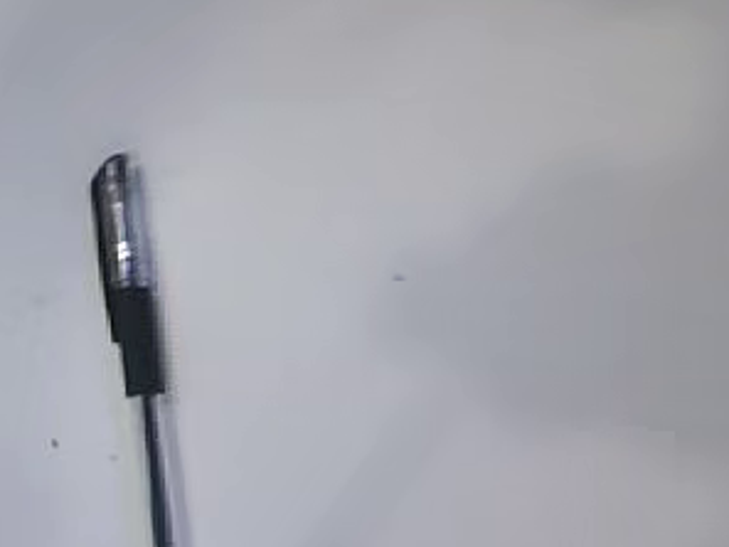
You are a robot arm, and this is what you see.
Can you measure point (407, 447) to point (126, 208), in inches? They're about 4.0 inches apart.
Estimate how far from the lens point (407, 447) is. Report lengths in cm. The depth is 31.6 centimeters.
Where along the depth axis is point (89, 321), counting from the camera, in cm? Its depth is about 33.1 centimeters.
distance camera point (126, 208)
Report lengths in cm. Point (126, 208) sits about 33.3 centimeters away.
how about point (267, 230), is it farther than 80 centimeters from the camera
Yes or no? no
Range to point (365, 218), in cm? I'd estimate 33.4 centimeters.
